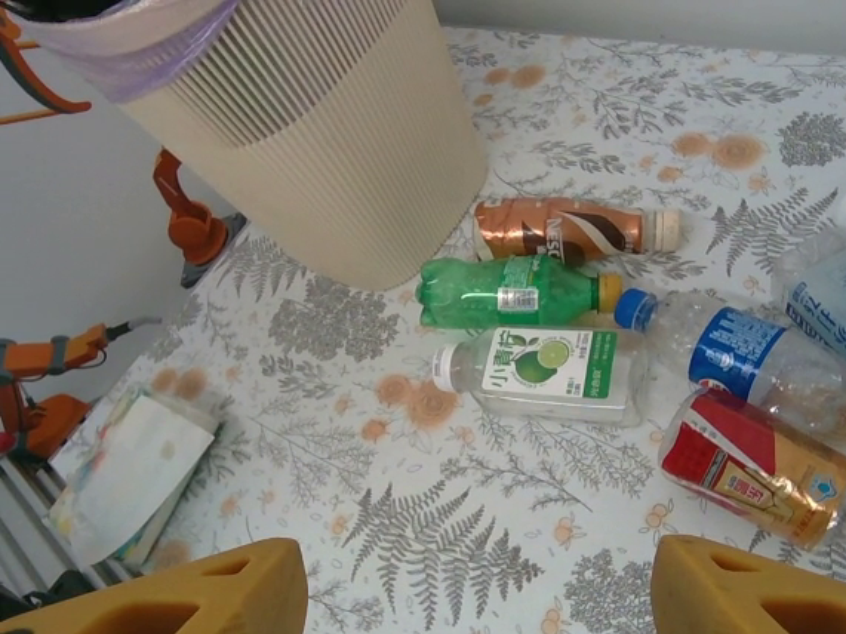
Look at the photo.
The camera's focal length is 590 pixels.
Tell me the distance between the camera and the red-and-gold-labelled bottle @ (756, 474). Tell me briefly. Around 32.0 cm.
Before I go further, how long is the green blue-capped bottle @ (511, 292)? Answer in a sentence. My estimate is 16.1 cm.
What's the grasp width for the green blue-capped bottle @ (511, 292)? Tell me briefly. Looks like 5.2 cm.
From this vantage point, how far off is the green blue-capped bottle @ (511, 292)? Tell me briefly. Roughly 44.1 cm from the viewpoint.
